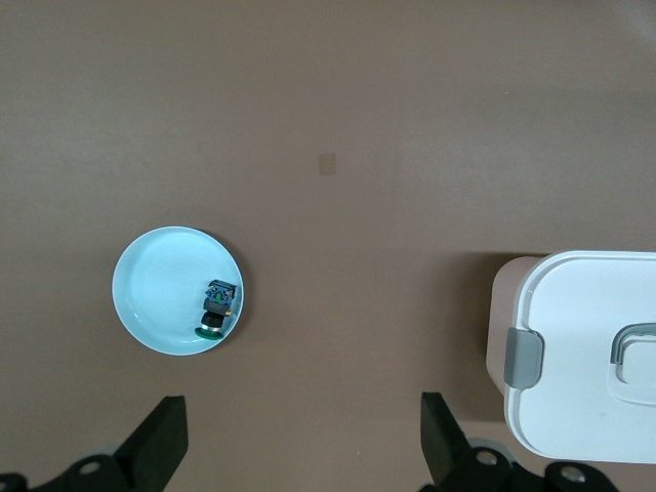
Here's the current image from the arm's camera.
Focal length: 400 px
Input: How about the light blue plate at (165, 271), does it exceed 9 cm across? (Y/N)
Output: Y.
